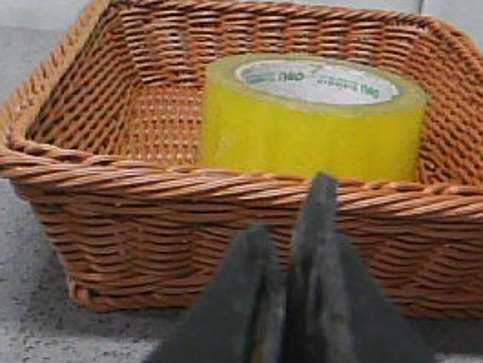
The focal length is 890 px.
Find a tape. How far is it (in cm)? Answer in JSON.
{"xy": [283, 114], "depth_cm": 39.5}
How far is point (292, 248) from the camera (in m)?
0.119
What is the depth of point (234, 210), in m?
0.301
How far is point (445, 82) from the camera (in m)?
0.541
